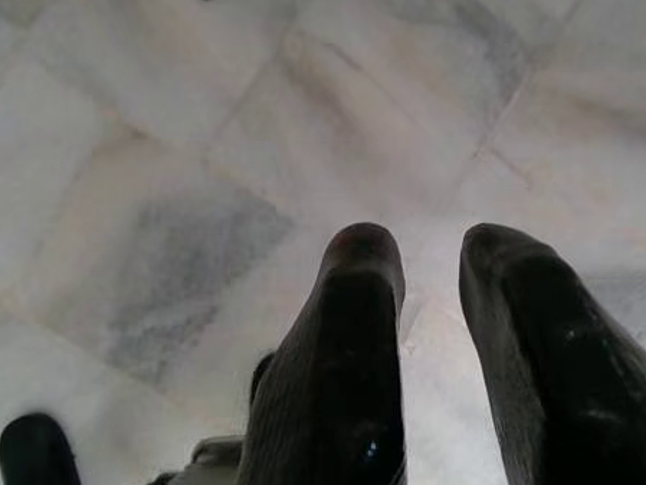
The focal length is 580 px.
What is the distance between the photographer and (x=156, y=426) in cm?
66.6

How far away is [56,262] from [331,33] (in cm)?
41.9

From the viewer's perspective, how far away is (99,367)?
26.56 inches

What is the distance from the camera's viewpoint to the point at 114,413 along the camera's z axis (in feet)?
2.196

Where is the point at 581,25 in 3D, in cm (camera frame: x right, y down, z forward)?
(32.9, -27.5, 69.8)

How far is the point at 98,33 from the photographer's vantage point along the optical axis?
72.0cm

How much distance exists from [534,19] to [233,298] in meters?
0.503

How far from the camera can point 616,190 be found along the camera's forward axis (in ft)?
2.206

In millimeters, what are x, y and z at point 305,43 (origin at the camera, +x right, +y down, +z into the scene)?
(-21, -243, 702)

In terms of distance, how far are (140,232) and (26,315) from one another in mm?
153

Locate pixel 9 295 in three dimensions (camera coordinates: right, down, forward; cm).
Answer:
(-35.2, 5.9, 68.7)

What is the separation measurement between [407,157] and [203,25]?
300mm

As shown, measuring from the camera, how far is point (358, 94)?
692 mm

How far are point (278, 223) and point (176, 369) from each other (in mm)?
197

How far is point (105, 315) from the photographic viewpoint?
68.0 cm

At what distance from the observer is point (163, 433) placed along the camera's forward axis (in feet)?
2.181

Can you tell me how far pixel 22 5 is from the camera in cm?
74.1

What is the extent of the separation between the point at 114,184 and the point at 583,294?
68.3 cm
